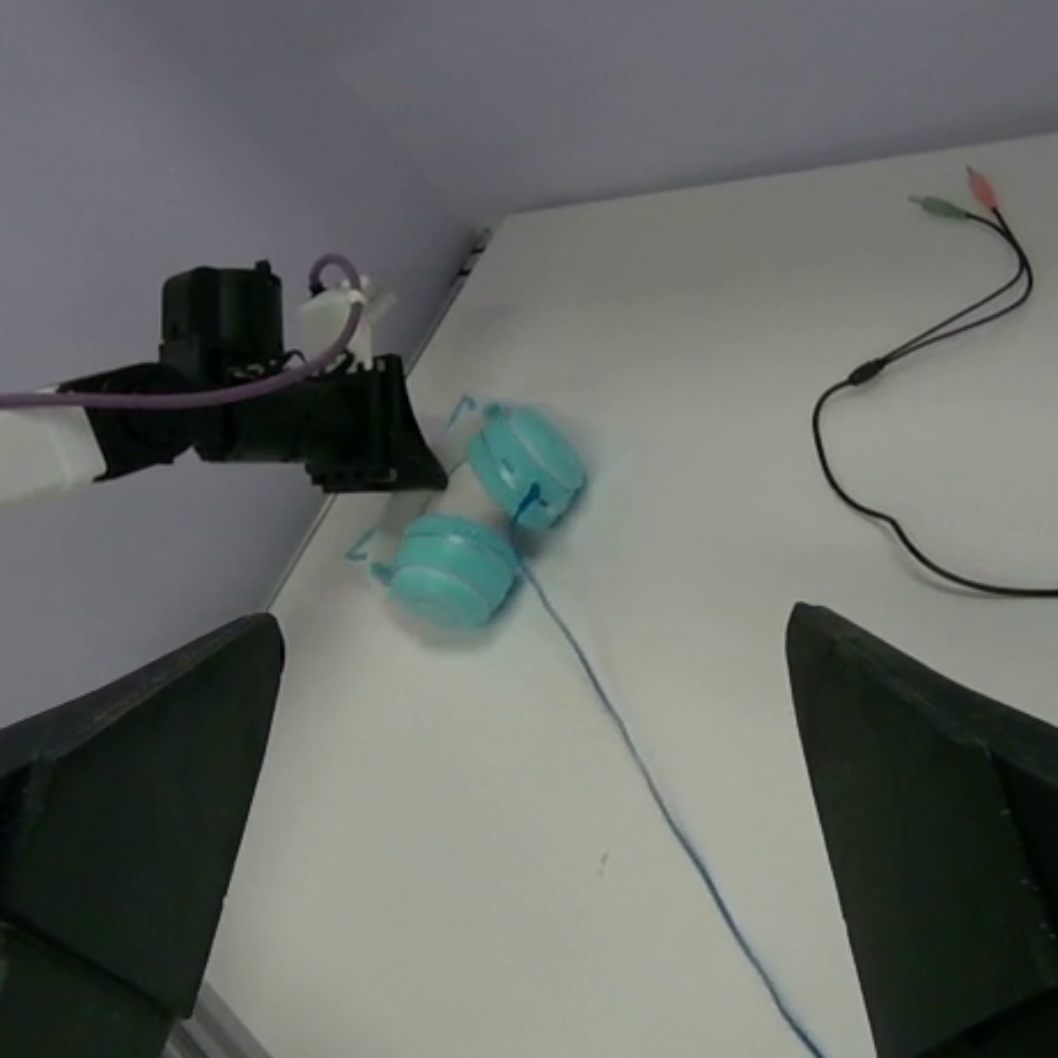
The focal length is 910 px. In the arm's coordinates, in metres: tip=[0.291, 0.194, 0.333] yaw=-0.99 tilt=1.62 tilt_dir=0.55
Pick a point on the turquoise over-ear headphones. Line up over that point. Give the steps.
Turquoise over-ear headphones: pixel (450, 574)
Spot straight below the gripper: (1014, 1031)
Offset right in the image: about -0.236 m
Offset up in the image: about 0.280 m
Image right, in the arm's axes = (cos(yaw), sin(yaw)) = (cos(-0.99), sin(-0.99)) = (0.549, -0.836)
Image up, in the arm's axes = (-sin(yaw), cos(yaw)) = (0.836, 0.549)
Move = offset right * image right + offset up * image up = -0.236 * (0.549, -0.836) + 0.280 * (0.836, 0.549) = (0.105, 0.351) m
New position = tip + move = (0.291, 0.194) + (0.105, 0.351) = (0.396, 0.545) m
Length of the move = sqrt(0.105^2 + 0.351^2) = 0.366 m
Lined up before the move (within 0.02 m)? 0.366 >= 0.02, so no
